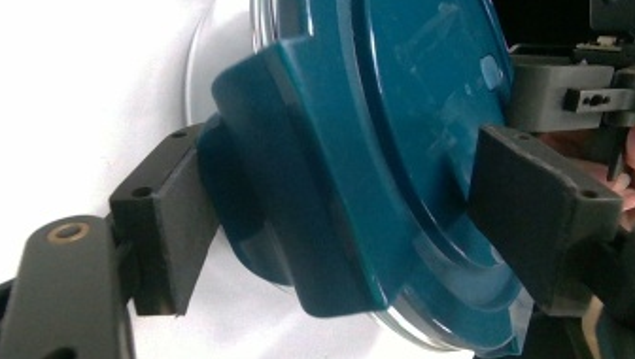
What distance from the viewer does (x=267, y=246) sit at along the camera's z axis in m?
0.082

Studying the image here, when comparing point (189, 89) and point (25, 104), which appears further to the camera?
point (189, 89)

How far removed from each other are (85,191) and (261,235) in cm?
5.3

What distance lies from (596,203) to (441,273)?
1.24 inches

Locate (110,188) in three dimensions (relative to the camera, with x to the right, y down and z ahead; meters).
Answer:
(-0.055, 0.002, 0.109)

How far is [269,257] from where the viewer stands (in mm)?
83

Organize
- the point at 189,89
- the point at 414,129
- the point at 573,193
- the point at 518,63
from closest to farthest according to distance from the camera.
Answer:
the point at 573,193
the point at 414,129
the point at 189,89
the point at 518,63

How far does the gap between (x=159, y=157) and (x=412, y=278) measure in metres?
0.051

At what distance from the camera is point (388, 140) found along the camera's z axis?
75mm

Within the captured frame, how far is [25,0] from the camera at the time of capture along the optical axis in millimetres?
101

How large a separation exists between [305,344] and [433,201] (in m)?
0.091

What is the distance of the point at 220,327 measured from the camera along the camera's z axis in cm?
12.5

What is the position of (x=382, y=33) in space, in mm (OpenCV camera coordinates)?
(13, -29, 81)

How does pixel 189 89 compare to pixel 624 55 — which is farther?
pixel 624 55

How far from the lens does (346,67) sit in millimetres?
69

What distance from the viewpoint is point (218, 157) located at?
8.0 centimetres

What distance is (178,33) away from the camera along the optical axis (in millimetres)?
134

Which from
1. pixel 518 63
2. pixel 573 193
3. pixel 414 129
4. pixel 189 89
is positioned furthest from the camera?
pixel 518 63

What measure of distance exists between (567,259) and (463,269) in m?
0.027

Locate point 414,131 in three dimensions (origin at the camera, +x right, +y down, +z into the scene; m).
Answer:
(0.020, -0.010, 0.084)

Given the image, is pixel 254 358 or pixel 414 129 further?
pixel 254 358

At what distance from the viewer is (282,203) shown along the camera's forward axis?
6.6 centimetres
